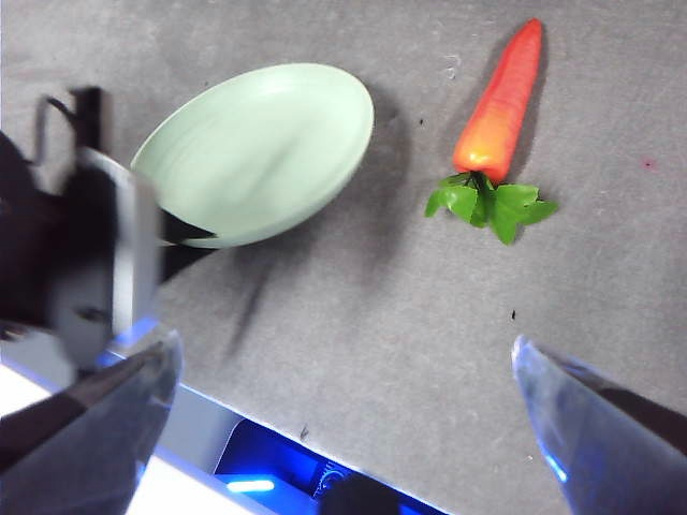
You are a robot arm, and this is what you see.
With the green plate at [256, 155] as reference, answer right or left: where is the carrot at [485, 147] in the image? right
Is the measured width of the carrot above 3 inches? Nope.
